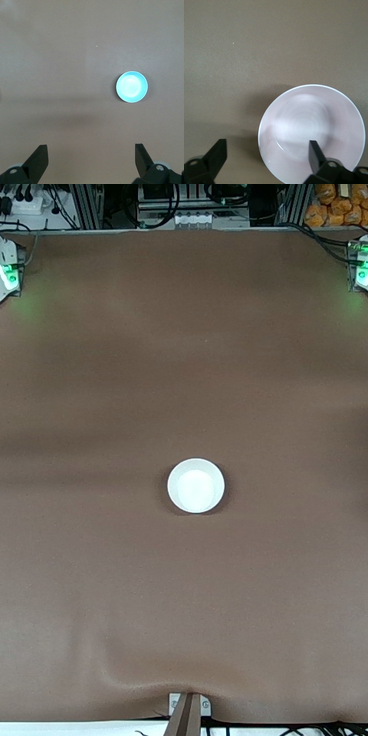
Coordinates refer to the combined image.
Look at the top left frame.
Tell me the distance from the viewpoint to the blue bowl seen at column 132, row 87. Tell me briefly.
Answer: 599 millimetres or so.
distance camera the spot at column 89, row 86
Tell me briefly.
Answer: Its depth is about 618 millimetres.
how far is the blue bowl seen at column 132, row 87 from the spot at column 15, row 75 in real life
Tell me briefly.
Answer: The distance is about 491 millimetres.
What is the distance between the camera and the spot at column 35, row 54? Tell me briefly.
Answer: 627 millimetres.
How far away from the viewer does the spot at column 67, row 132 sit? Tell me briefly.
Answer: Estimated at 647 millimetres.
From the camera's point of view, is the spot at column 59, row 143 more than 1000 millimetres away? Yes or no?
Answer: No
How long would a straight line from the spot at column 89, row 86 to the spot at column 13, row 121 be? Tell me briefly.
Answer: 371 millimetres
